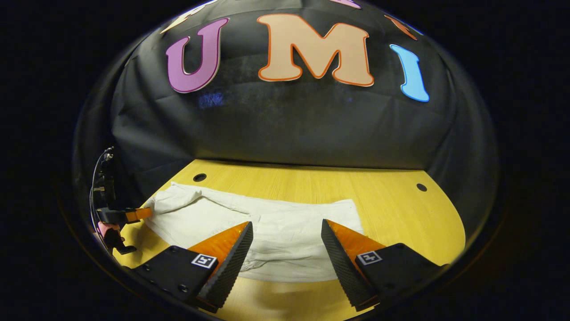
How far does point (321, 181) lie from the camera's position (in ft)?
1.492

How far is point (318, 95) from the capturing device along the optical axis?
0.351 metres

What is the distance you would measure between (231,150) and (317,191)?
33.8 cm

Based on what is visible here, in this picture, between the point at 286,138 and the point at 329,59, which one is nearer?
the point at 329,59

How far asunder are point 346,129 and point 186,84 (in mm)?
536

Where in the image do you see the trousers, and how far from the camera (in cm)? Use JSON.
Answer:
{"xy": [285, 232], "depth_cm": 26.4}

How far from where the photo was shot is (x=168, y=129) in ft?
1.305

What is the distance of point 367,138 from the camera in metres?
0.412

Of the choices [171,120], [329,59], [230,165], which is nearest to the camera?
[329,59]

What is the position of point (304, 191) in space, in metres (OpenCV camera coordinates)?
(0.056, 0.090, 0.406)

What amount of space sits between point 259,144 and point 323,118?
229 millimetres

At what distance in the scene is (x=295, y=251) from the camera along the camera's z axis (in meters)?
0.216

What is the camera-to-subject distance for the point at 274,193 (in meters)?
0.403

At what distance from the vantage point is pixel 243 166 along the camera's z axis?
21.46 inches

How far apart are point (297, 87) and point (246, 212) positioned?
1.288 feet

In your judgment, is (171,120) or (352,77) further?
(171,120)

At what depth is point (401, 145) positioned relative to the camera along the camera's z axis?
1.317ft

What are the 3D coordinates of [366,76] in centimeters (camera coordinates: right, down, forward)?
(24.2, -29.9, 29.5)
